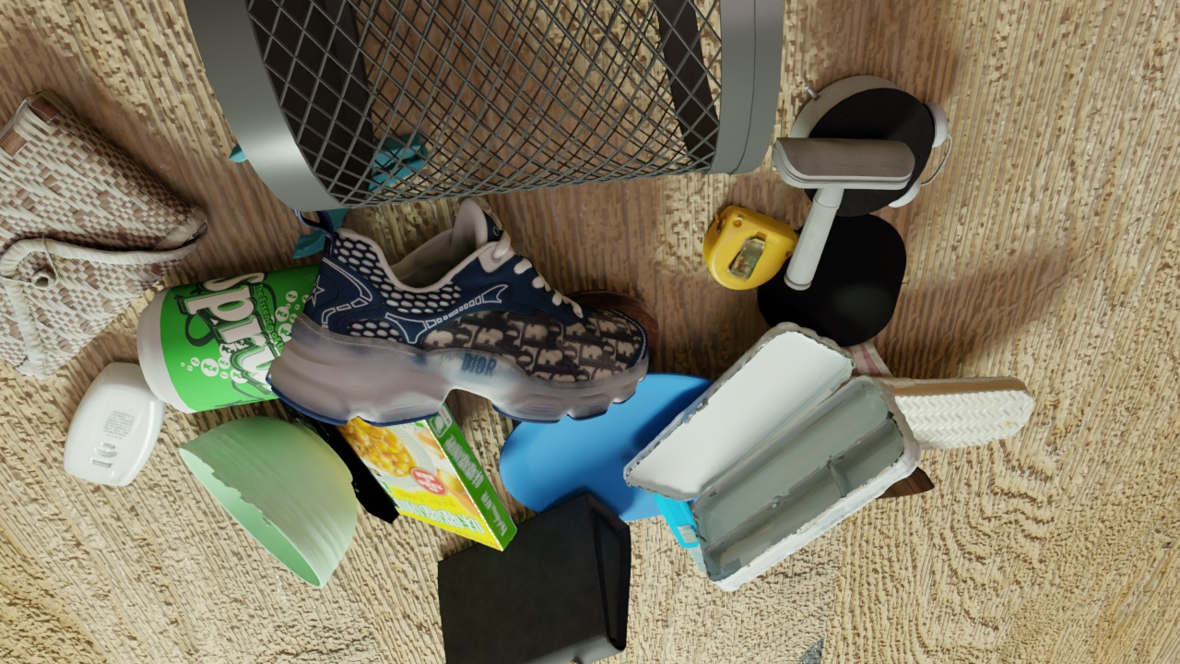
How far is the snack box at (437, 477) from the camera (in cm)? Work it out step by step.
Edge pixels: (338, 426), (514, 535)
Actual span across the view: about 16.2 cm
Apparent span = sqrt((514 - 338)^2 + (535 - 426)^2) = 207 px
Focal length: about 850 px
Depth = focal length * actual span / apparent span = 850 * 16.2 / 207 = 66.5 cm
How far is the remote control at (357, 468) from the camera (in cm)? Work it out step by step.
Edge pixels: (283, 400), (393, 522)
Actual span across the view: about 13.4 cm
Apparent span = sqrt((393 - 283)^2 + (522 - 400)^2) = 164 px
Depth = focal length * actual span / apparent span = 850 * 13.4 / 164 = 69.5 cm
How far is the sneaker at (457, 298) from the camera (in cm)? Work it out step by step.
Edge pixels: (268, 368), (648, 361)
Actual span across the view: about 24.6 cm
Apparent span = sqrt((648 - 268)^2 + (368 - 361)^2) = 380 px
Depth = focal length * actual span / apparent span = 850 * 24.6 / 380 = 55.0 cm
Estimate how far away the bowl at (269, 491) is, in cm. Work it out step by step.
Edge pixels: (185, 443), (326, 584)
Actual span across the view: about 15.5 cm
Apparent span = sqrt((326 - 185)^2 + (584 - 443)^2) = 199 px
Depth = focal length * actual span / apparent span = 850 * 15.5 / 199 = 66.2 cm
